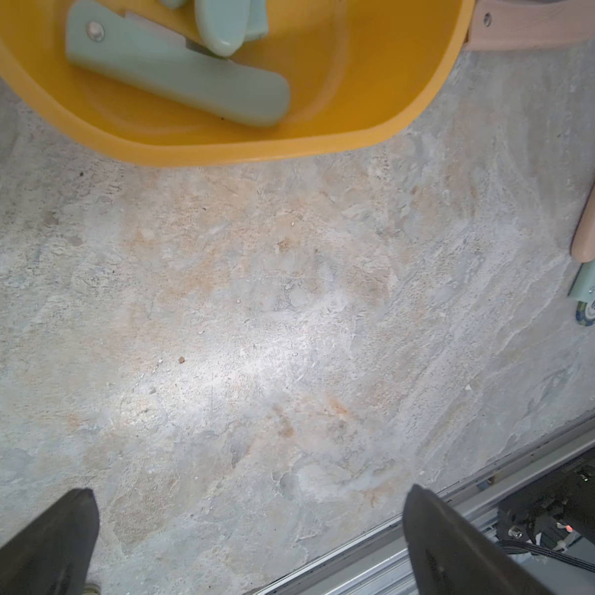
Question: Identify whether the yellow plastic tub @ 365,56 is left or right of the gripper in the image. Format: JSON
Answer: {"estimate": "right"}

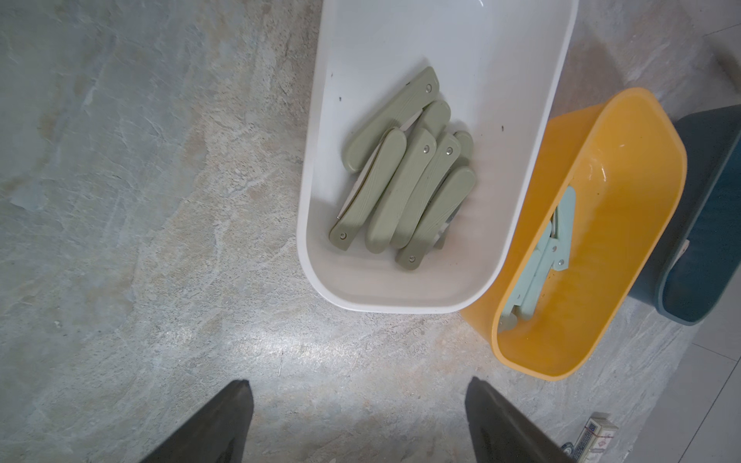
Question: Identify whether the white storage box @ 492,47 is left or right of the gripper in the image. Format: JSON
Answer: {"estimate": "right"}

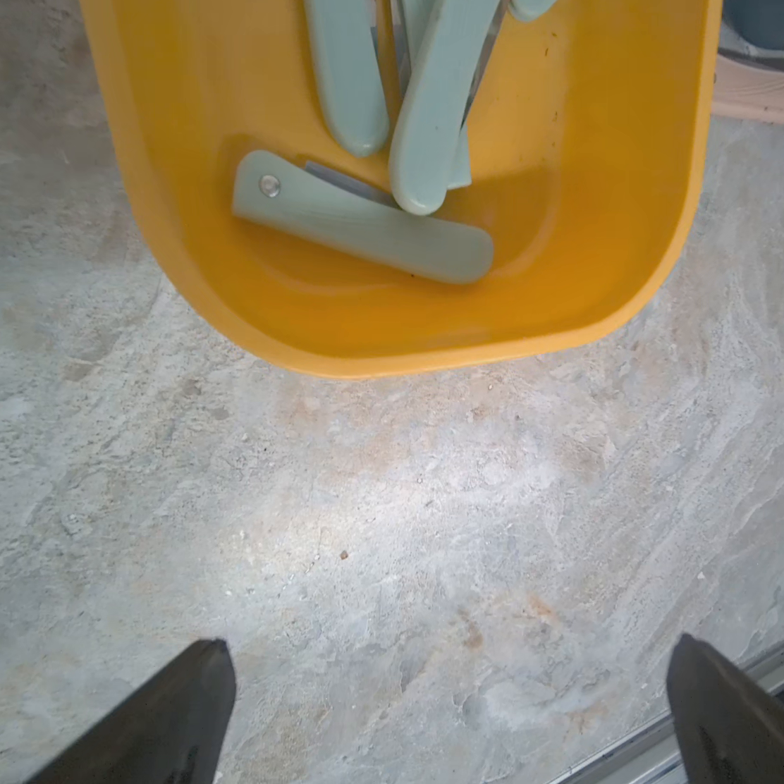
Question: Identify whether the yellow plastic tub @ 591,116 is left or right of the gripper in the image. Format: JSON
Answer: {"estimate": "right"}

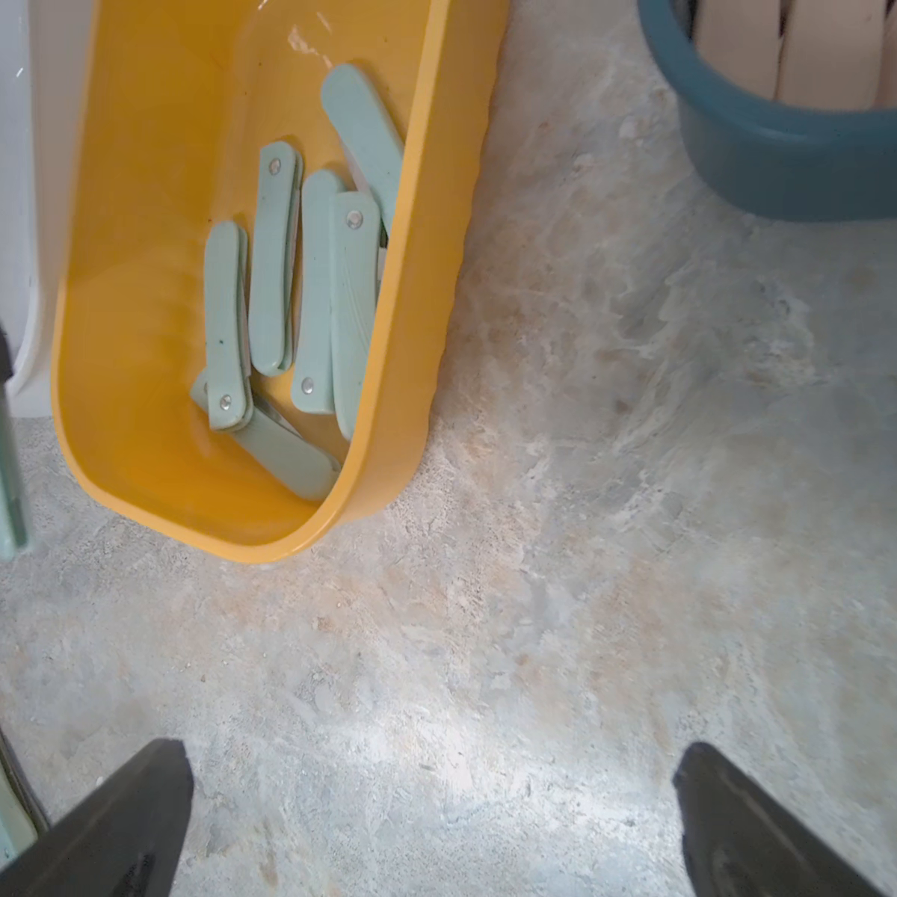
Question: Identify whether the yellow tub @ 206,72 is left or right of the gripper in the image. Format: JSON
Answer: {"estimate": "left"}

